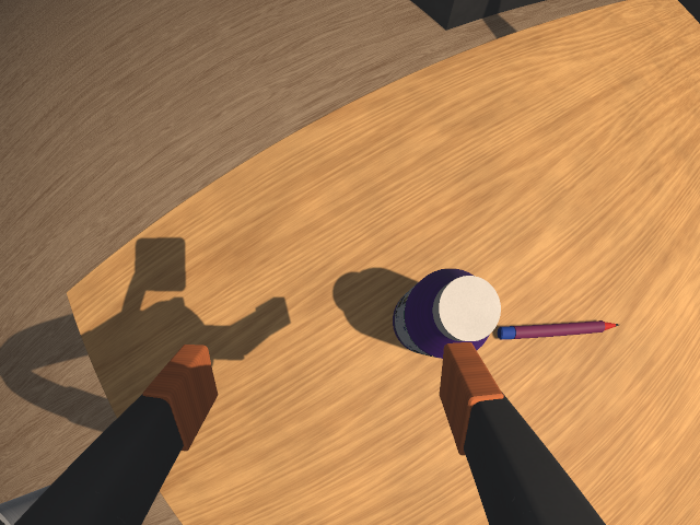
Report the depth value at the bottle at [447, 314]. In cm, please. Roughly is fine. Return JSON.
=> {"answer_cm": 16}
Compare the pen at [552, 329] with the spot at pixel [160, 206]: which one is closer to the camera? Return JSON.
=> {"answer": "pen at [552, 329]"}
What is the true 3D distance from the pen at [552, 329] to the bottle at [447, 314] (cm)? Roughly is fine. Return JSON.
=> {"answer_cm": 15}
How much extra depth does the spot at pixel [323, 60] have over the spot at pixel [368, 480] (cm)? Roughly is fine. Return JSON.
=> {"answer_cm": 82}
